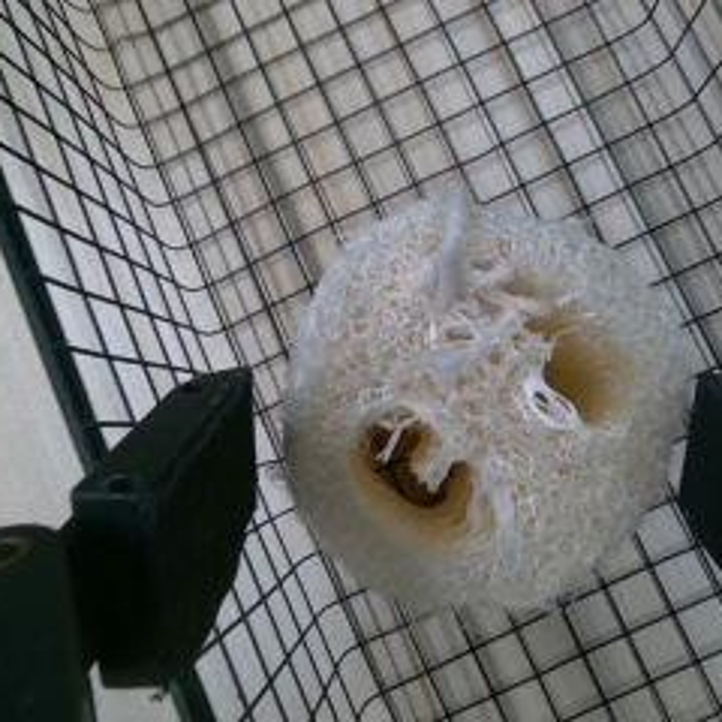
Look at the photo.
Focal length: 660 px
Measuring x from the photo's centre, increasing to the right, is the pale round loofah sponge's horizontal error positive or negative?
positive
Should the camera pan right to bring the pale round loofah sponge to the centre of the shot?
yes
